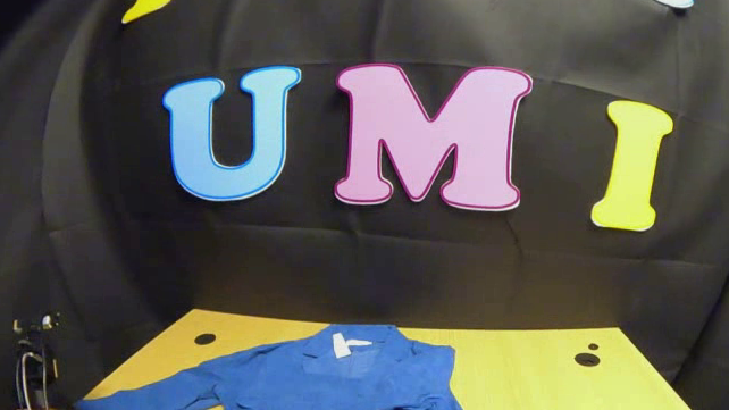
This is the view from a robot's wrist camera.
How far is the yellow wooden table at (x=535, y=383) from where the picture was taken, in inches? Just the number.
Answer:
21.0
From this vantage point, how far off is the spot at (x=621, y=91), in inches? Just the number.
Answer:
23.5
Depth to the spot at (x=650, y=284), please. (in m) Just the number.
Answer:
0.658
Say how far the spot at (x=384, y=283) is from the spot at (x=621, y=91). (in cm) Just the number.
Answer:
71.1
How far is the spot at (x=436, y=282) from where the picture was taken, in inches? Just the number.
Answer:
30.2
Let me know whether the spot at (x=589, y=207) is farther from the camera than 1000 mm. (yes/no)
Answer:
no
